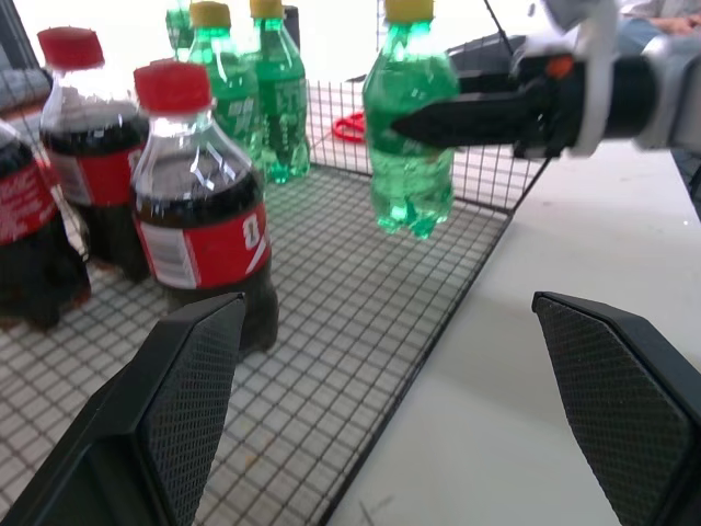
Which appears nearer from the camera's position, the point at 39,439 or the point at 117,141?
the point at 39,439

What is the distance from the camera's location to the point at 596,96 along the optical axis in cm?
23.2

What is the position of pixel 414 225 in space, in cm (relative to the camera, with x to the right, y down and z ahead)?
(4.7, -2.8, 31.5)

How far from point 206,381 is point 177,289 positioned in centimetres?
14.3

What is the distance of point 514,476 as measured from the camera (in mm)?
196

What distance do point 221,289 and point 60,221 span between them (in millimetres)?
126

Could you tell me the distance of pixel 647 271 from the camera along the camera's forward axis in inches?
12.61

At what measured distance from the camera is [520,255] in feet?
1.10

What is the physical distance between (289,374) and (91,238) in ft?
0.54

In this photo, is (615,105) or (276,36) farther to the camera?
(276,36)

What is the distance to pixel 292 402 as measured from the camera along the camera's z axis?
230mm

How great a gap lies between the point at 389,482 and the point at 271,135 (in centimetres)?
31.3

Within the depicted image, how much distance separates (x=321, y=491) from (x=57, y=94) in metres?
0.25

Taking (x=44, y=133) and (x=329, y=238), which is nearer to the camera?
(x=44, y=133)

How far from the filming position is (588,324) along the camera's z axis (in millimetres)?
80

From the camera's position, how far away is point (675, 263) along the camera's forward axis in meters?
0.33

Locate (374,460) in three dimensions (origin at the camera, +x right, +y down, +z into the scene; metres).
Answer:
(0.011, 0.093, 0.204)

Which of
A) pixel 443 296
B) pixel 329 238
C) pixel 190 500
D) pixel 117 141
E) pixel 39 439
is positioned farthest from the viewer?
pixel 329 238

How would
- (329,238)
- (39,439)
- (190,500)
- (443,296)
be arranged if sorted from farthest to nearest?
(329,238), (443,296), (39,439), (190,500)

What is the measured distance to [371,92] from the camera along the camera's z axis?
273mm

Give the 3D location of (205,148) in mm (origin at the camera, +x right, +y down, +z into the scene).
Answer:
(-64, -51, 192)

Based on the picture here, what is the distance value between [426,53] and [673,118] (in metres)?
0.14

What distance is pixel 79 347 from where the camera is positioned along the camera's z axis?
0.26 meters
